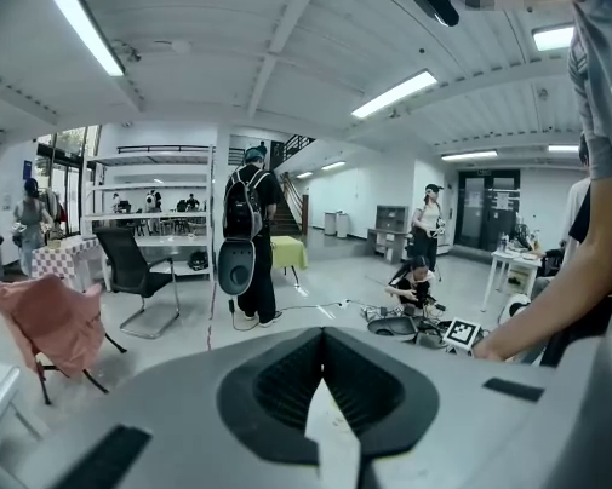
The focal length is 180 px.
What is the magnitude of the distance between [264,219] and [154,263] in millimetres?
1007

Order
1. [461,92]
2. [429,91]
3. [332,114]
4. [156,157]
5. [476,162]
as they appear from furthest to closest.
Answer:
[476,162] > [332,114] > [156,157] > [429,91] > [461,92]

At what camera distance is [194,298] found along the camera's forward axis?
2021mm

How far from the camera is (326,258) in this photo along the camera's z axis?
3.886 meters

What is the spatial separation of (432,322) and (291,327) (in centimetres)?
136.4

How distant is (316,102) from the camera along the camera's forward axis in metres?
2.362

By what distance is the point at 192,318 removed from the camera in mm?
1627

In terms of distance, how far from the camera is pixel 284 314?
1862mm

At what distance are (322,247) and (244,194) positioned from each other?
8.714ft

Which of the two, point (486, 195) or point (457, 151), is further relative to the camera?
point (486, 195)

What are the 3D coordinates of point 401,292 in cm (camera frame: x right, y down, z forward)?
(94.7, 48.7, 165.3)

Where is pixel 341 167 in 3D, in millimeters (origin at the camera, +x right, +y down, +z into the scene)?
(1001, -2239, 4970)

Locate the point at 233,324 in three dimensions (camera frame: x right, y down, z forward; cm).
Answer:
(-70.0, 77.1, 162.9)

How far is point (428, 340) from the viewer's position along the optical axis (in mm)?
1266

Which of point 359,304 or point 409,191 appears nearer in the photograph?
point 359,304

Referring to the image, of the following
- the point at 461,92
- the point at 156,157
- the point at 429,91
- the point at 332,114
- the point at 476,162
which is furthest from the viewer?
the point at 476,162

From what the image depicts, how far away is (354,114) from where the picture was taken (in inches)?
76.81

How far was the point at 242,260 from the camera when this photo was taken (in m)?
1.437

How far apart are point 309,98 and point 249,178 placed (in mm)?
1911

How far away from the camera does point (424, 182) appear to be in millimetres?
3377

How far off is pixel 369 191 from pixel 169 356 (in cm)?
464.2

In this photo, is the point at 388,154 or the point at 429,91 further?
the point at 388,154

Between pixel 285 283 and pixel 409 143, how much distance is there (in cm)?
369.3
